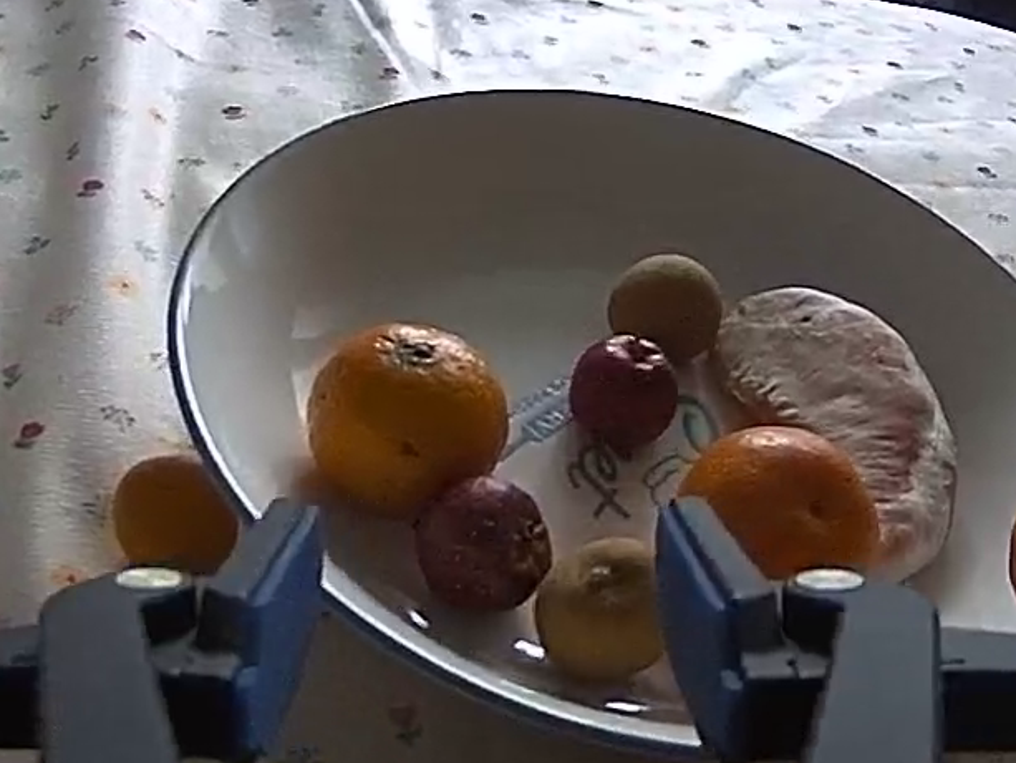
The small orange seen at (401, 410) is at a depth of 23.3 cm.
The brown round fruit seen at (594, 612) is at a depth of 21.3 cm.
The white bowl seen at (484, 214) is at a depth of 32.0 cm.
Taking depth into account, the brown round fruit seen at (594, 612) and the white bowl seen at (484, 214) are 13.1 cm apart.
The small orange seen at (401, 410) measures 3.9 cm across.
